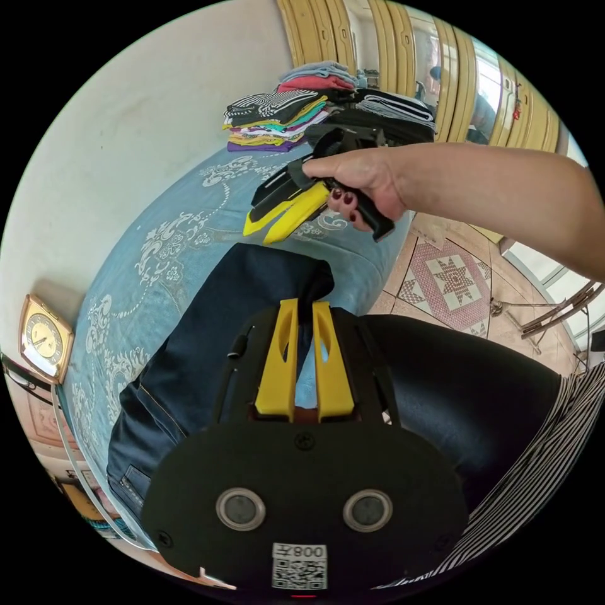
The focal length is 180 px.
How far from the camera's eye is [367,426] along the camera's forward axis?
0.165 feet

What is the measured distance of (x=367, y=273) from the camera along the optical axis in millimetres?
370

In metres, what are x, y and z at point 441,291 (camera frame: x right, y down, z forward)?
(0.950, -0.120, 1.018)

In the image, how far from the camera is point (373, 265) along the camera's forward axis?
0.38 m

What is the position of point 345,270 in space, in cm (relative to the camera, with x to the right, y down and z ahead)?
(8.5, -8.2, 36.7)

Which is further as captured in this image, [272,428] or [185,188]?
[185,188]

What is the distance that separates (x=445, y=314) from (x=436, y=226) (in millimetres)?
837

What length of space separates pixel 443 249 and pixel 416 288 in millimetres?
524

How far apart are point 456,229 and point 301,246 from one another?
175.1cm

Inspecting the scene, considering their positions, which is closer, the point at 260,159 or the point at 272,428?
the point at 272,428

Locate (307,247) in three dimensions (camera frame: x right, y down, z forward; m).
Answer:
(0.006, -0.142, 0.401)

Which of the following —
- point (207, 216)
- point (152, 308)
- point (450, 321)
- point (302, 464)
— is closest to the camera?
point (302, 464)

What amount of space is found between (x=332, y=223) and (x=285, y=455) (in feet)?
1.55

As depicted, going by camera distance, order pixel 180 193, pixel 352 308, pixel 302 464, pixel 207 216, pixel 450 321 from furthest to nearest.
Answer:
pixel 450 321 > pixel 180 193 > pixel 207 216 > pixel 352 308 > pixel 302 464

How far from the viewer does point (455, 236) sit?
3.869ft

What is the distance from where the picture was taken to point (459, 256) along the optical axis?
1.10 metres

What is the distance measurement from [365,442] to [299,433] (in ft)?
0.07

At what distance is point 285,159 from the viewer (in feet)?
2.04

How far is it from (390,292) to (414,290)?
17.8cm

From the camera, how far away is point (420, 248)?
1.16 m

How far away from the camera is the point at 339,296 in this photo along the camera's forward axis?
34.1 centimetres

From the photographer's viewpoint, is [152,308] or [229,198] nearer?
[152,308]

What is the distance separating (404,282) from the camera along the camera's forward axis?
1073mm
